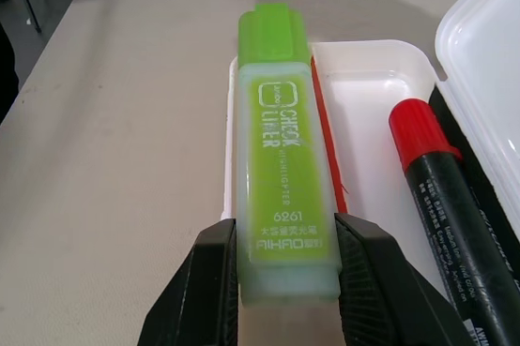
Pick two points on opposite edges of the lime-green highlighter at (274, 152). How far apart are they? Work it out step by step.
Actual size ≈ 2.5 cm
Endpoints: (236, 154), (325, 151)
Size in the image = √((325 − 236)² + (154 − 151)²) = 89 px
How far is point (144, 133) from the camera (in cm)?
17.5
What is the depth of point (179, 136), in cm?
17.2
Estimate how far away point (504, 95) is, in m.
0.143
